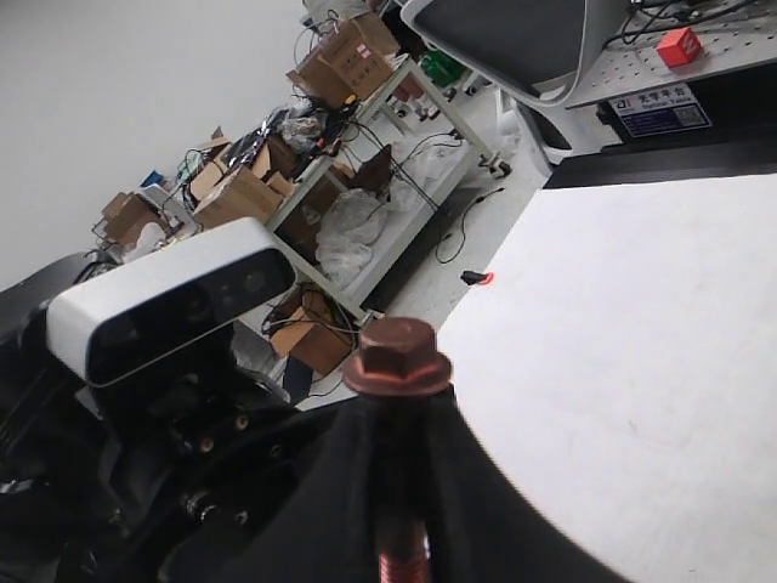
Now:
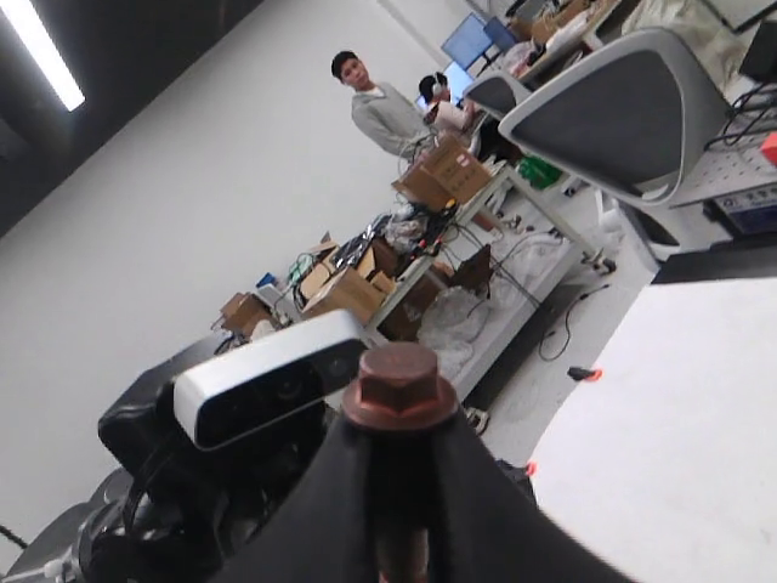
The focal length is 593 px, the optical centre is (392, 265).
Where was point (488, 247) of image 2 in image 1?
[389, 147]
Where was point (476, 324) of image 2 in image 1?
[376, 227]
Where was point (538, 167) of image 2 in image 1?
[441, 62]
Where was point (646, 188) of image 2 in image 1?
[544, 89]
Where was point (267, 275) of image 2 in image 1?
[153, 173]
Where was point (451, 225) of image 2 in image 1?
[351, 123]
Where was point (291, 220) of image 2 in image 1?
[178, 113]
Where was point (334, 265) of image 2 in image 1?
[226, 164]
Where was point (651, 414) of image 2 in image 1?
[536, 315]
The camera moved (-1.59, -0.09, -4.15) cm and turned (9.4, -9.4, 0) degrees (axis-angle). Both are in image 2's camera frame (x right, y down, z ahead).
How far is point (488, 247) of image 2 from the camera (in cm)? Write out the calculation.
Match in image 1: (389, 147)
Lens distortion: small
Corrected for the turn = (389, 147) rotated by (-9.4, 9.4, 0) degrees = (486, 245)
Disparity in x = 486 - 488 = -2 px, too small to triangulate
Estimated depth ≈ 310.4 cm
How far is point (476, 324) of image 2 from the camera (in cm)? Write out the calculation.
Match in image 1: (376, 227)
Lens distortion: small
Corrected for the turn = (376, 227) rotated by (-9.4, 9.4, 0) degrees = (474, 325)
Disparity in x = 474 - 476 = -2 px, too small to triangulate
Estimated depth ≈ 297.1 cm
